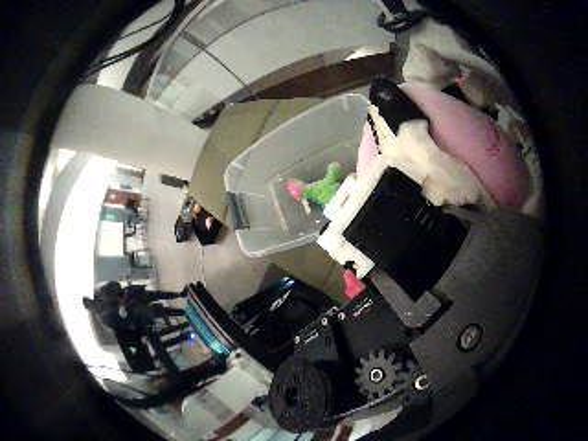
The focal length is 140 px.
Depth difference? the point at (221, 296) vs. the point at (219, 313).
106.1 centimetres.
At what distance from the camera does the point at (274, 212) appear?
53.0 centimetres.
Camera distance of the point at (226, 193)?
40.7 centimetres.
